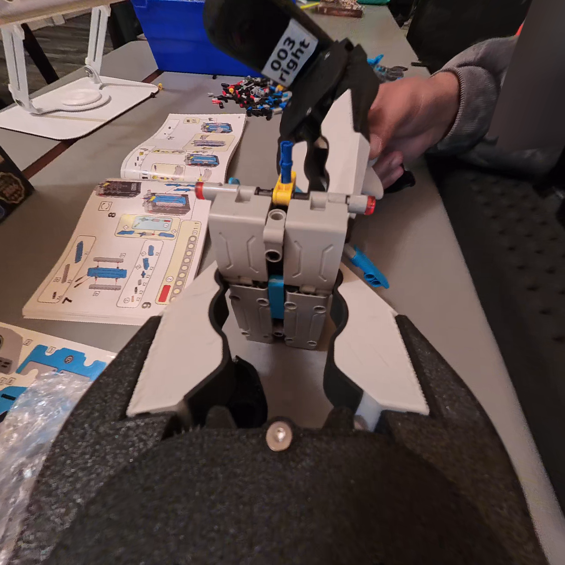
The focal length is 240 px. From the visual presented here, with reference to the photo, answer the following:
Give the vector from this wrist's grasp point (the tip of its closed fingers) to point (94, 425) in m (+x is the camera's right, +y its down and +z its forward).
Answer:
(-0.045, 0.049, -0.096)

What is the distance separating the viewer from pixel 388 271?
8.80 inches

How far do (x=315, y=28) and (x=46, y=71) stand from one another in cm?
260.0

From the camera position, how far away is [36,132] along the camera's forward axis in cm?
34.4

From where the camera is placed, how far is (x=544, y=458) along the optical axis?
0.14 meters

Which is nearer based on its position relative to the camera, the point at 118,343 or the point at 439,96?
the point at 118,343

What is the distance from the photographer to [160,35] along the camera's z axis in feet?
1.50

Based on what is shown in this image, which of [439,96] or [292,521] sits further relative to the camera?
[439,96]

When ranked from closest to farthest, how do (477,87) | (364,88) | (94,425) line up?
(94,425) → (364,88) → (477,87)

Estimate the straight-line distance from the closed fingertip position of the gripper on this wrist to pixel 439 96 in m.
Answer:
0.21

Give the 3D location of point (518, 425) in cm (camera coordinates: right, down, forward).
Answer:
(15.4, 9.3, 15.4)

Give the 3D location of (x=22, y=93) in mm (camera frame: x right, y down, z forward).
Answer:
(-374, -272, 341)

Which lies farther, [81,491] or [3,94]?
[3,94]

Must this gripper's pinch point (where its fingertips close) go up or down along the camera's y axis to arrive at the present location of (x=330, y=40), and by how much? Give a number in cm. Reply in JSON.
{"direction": "up", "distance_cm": 17.8}

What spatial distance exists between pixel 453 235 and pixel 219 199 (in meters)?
0.26

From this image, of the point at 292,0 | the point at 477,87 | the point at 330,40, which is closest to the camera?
the point at 292,0

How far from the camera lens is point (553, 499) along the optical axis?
0.14 meters

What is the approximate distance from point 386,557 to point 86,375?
202mm

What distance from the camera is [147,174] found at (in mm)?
286

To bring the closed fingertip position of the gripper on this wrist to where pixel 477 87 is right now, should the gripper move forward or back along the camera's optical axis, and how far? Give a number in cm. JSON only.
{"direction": "forward", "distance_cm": 6.8}

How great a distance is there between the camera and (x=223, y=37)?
0.522 ft

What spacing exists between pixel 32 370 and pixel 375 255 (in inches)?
11.43

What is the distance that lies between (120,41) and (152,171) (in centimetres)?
89.5

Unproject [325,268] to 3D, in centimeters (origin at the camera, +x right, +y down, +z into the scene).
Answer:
(1.9, -0.6, 10.5)

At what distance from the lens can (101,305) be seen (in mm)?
194

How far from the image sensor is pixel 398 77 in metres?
0.50
